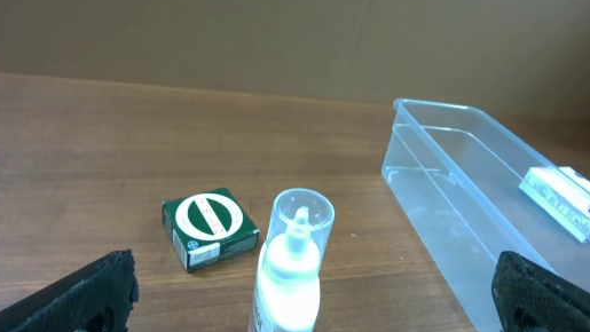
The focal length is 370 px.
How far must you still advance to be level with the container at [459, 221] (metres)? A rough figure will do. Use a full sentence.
Only counting the approach direction, the container at [459, 221] is forward of the fingertip plane by 0.20 m.
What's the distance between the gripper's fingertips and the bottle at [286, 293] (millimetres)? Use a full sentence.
The Euclidean distance from the gripper fingertips to the bottle at [286, 293] is 94 mm.
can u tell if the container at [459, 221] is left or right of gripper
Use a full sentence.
Aligning the TCP with the container at [459, 221] requires a shift to the right.
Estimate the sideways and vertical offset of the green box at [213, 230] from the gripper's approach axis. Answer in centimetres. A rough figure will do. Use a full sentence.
The alignment correction needed for the green box at [213, 230] in the gripper's own frame is 8 cm to the left and 13 cm down.
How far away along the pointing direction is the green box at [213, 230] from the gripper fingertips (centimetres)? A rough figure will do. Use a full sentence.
In the pointing direction, the distance still to close between the jaws and the green box at [213, 230] is 17 cm.
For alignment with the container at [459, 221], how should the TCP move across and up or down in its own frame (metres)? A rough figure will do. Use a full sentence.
The alignment correction needed for the container at [459, 221] in the gripper frame is 0.13 m to the right and 0.14 m down.
